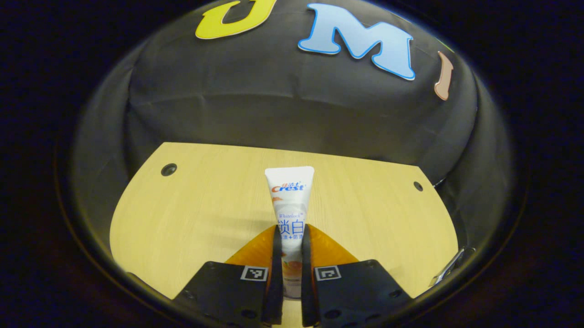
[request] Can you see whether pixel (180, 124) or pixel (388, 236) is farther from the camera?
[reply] Pixel (180, 124)
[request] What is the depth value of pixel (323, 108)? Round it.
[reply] 16 inches
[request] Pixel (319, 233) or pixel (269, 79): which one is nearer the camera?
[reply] Pixel (319, 233)
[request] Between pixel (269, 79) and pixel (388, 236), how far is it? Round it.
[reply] 23 inches
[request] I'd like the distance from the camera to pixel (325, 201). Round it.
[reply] 13 inches
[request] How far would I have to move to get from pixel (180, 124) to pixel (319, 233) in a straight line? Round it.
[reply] 24 inches
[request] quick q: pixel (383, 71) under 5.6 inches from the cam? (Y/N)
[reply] N
